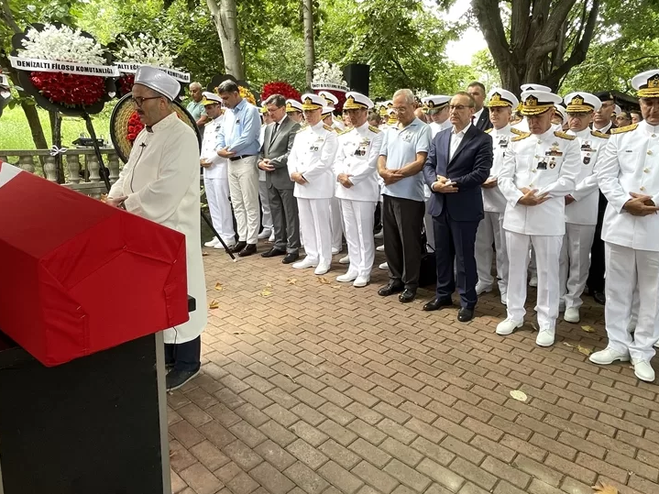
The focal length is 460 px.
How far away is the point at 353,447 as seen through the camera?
3101mm

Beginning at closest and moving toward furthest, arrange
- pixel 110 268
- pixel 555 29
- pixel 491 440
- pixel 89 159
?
pixel 110 268 < pixel 491 440 < pixel 89 159 < pixel 555 29

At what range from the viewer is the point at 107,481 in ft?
7.21

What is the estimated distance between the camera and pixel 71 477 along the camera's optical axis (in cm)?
208

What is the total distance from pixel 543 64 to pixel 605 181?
26.4ft

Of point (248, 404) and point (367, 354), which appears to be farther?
point (367, 354)

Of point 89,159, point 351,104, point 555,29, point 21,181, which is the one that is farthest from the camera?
point 555,29

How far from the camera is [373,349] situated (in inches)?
175

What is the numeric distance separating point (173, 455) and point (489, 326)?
329 centimetres

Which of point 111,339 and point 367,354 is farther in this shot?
point 367,354

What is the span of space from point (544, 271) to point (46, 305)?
4202 millimetres

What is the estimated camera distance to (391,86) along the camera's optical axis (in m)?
19.7

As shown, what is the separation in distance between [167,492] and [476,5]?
36.9ft

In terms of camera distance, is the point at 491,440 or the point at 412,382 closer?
the point at 491,440

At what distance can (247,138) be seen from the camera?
741 cm

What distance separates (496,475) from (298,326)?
2.57 m

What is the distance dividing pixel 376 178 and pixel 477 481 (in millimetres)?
4194

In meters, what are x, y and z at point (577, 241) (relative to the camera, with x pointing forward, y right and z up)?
(5.18, 2.83, 0.08)

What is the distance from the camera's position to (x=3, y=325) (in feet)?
6.37

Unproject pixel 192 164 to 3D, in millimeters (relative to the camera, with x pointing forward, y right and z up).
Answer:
(3526, -1027, 641)

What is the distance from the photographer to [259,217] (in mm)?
8357

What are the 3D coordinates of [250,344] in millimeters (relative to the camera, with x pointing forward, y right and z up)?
(4616, -747, -914)

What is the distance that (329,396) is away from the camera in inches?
144
